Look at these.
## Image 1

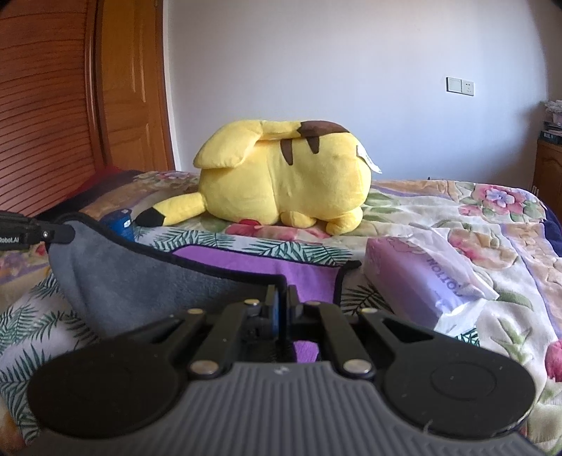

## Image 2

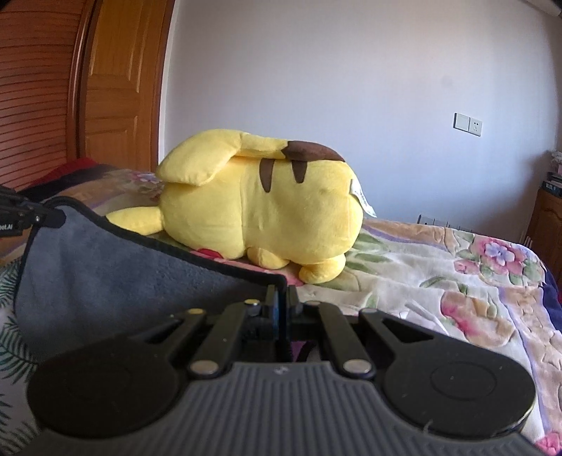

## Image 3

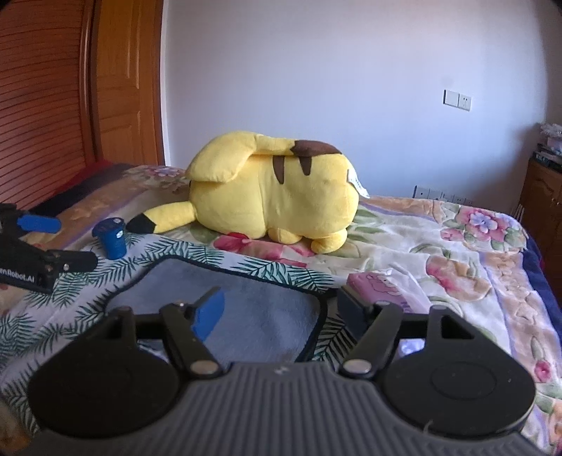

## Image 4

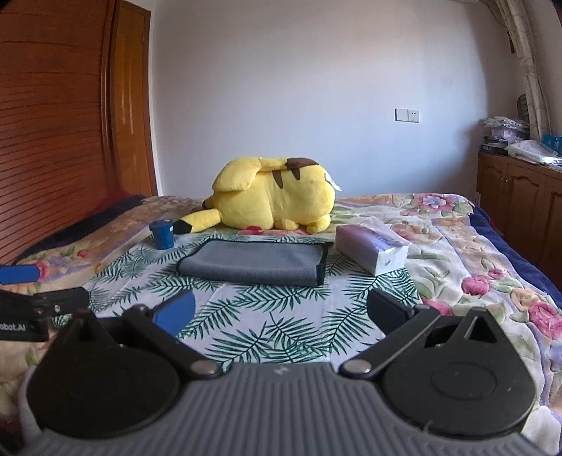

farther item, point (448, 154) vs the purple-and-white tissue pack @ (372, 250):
point (448, 154)
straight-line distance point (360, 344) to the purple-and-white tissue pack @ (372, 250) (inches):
8.3
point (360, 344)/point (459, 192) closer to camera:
point (360, 344)
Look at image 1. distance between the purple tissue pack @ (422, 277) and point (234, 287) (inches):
7.6
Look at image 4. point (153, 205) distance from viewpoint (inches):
39.3
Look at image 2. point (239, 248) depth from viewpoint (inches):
17.7
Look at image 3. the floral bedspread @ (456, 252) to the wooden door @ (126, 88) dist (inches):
74.8
